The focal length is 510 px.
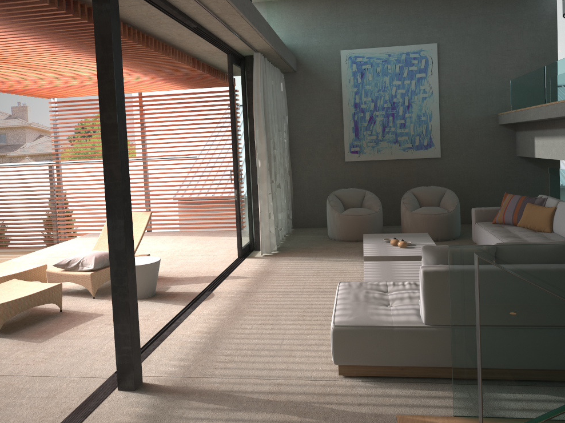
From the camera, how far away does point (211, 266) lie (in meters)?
7.00

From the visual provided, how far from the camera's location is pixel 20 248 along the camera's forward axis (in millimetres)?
10734

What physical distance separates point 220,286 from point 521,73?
6538 millimetres

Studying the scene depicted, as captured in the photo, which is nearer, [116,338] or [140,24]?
[116,338]

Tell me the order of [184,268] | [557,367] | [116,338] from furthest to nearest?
[184,268]
[116,338]
[557,367]

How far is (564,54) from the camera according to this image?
8656 millimetres

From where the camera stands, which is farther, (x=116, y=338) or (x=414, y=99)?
(x=414, y=99)

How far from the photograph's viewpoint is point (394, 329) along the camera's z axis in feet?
11.0

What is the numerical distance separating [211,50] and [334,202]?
3152 mm

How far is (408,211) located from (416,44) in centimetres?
318

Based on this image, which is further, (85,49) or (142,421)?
(85,49)

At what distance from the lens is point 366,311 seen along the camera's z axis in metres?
3.60

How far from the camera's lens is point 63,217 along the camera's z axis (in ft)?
34.6

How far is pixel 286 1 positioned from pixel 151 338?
22.9ft

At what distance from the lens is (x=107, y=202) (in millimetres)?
3320

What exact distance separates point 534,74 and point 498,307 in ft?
19.4

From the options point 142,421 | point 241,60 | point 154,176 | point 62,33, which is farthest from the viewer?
point 154,176

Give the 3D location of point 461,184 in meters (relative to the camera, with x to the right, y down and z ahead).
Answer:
(3.24, -0.50, 9.11)

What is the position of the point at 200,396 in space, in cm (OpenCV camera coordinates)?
(-53, 118, 335)

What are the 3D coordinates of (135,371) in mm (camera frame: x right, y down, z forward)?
(-980, 1069, 3481)

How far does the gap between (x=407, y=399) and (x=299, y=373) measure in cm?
77

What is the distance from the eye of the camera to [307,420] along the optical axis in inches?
118

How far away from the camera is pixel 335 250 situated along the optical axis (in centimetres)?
753
